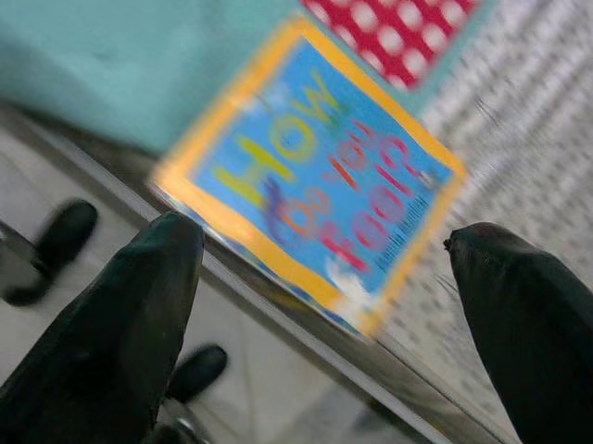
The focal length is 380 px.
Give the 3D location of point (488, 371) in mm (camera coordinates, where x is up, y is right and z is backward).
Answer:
(-34, 43, -86)

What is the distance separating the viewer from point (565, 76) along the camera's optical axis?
33.4cm

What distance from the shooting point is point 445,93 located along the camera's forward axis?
11.90 inches

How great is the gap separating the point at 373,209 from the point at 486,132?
126 mm

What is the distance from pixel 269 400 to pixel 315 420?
9.8 centimetres

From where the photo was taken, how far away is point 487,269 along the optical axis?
0.273ft

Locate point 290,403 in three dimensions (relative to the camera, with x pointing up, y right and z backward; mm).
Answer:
(-341, -14, -699)

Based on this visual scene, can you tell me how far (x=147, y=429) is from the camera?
0.073 meters

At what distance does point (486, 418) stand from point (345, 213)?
0.203m

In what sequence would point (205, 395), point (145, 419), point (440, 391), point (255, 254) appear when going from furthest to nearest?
point (205, 395) → point (440, 391) → point (255, 254) → point (145, 419)

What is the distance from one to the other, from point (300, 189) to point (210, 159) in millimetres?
62

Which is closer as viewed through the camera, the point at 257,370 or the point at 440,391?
the point at 440,391

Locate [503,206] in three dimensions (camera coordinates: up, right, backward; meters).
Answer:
(0.010, 0.169, -0.312)

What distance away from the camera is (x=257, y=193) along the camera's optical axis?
247mm

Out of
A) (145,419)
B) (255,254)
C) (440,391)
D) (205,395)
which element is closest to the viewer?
(145,419)

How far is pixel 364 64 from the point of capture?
281 mm

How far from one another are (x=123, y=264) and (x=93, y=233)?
2.090 ft

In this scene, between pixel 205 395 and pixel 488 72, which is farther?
pixel 205 395

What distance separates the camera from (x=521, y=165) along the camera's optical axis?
0.318m

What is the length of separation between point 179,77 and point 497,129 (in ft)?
0.825

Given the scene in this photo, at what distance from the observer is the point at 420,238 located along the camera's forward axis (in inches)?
11.10

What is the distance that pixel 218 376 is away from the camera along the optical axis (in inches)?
26.45
